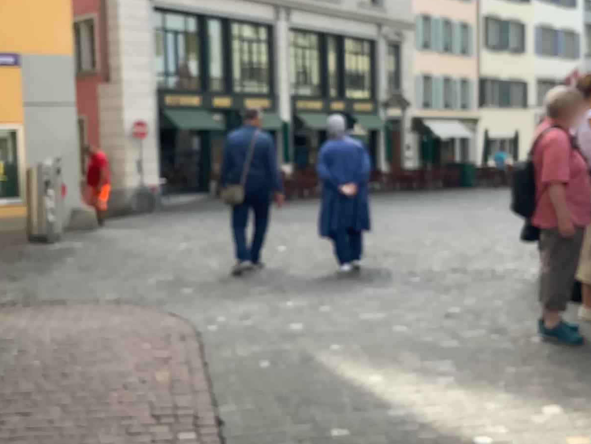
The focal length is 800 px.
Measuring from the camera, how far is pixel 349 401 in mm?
4015

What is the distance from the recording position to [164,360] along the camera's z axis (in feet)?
16.2

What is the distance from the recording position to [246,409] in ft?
13.2

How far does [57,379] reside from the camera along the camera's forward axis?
455cm

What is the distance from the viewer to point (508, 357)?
4629 mm

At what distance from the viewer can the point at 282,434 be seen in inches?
143

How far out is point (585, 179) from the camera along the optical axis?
482 centimetres

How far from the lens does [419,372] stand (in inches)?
174

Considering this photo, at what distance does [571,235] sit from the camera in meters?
4.86
